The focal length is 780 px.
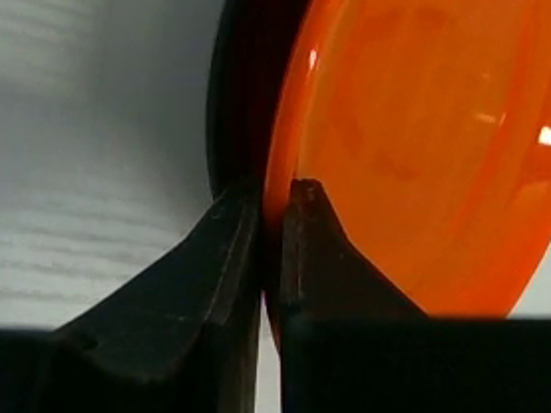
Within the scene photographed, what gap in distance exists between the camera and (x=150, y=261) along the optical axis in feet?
0.65

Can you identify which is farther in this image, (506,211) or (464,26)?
(506,211)

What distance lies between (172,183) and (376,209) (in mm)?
53

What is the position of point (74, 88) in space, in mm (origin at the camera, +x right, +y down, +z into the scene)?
(-46, -27, 176)

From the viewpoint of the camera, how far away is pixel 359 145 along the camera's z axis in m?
0.19

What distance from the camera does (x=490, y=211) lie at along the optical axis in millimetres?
223

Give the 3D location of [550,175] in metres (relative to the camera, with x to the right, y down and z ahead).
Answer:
(0.081, -0.009, 0.227)

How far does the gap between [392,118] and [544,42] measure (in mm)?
54

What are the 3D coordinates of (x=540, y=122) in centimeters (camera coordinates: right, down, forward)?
(7.7, -2.4, 22.1)

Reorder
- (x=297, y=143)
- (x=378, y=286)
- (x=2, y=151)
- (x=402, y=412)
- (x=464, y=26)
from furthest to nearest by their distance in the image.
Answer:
1. (x=464, y=26)
2. (x=2, y=151)
3. (x=297, y=143)
4. (x=378, y=286)
5. (x=402, y=412)

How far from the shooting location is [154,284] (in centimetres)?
9.5

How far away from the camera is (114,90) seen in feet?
0.59

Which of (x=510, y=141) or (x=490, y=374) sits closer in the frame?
(x=490, y=374)

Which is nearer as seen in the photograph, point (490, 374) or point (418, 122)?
point (490, 374)

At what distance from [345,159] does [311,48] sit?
62 mm

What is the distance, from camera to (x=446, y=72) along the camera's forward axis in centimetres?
19.9

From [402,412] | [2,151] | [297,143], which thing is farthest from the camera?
[2,151]

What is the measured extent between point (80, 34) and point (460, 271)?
12.1 centimetres

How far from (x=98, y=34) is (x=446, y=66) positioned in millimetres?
88

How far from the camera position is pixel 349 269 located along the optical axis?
9.9cm

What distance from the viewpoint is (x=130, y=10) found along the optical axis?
17.6 centimetres

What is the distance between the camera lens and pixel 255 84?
15.9cm
